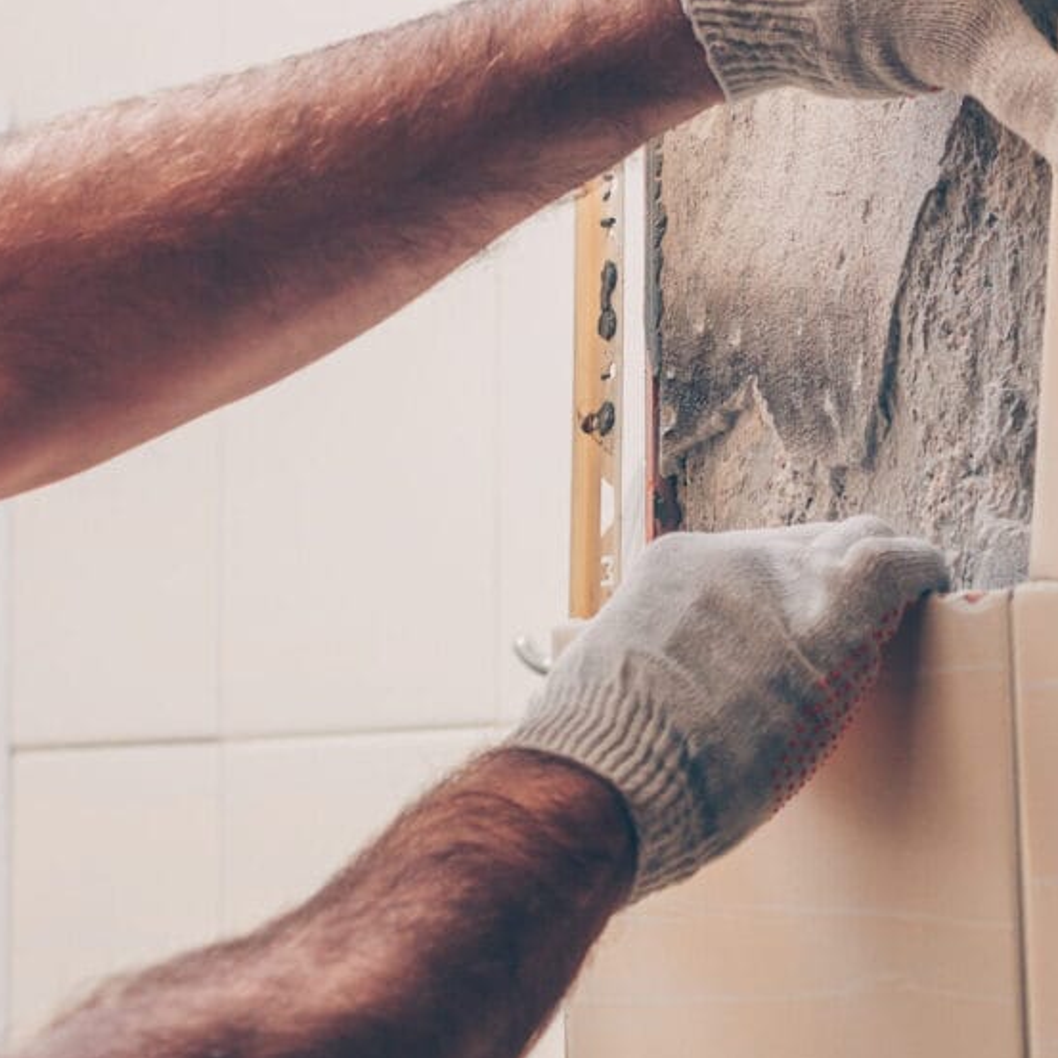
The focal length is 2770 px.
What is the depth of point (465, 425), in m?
1.644
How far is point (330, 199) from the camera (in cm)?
113.0
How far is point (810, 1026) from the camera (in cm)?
115.4
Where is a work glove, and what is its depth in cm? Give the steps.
Location: (727, 678)
Edges: (605, 779), (892, 536)
Apparent span = sqrt((892 - 605)^2 + (779 - 536)^2) = 376 px
True span ≈ 15.1 cm
Distance from the camera = focal length * true span / apparent span = 2770 * 15.1 / 376 = 111.2 cm
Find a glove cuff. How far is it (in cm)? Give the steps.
Location: (628, 771)
Edges: (569, 701), (699, 865)
Apparent span = sqrt((699 - 569)^2 + (865 - 701)^2) = 209 px
True span ≈ 8.4 cm
Distance from the camera = focal length * true span / apparent span = 2770 * 8.4 / 209 = 111.3 cm
